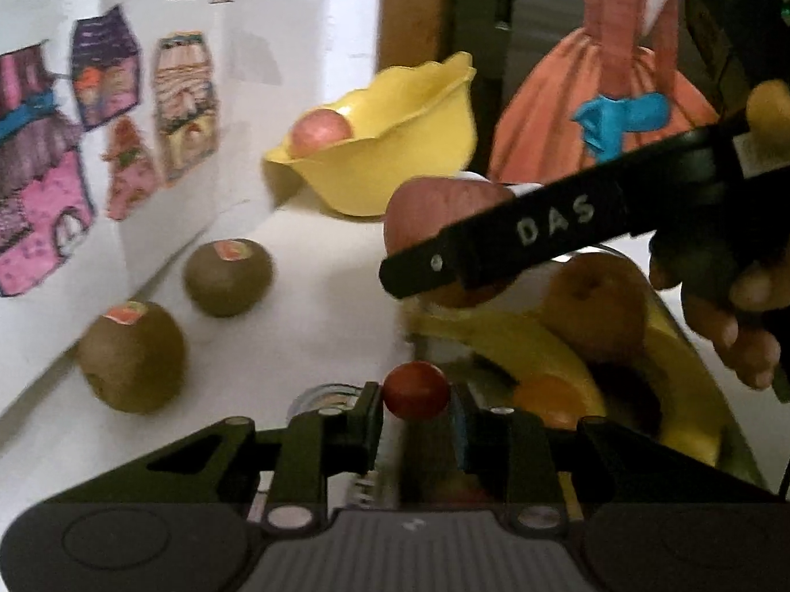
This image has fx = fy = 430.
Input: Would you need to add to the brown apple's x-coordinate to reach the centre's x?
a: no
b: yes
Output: a
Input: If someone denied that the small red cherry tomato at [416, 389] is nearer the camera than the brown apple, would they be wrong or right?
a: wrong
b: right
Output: a
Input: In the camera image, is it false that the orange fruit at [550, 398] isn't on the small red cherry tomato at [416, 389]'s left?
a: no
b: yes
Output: a
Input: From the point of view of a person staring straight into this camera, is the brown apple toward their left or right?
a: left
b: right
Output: a
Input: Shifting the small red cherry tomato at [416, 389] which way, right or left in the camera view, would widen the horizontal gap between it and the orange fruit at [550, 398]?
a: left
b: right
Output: a
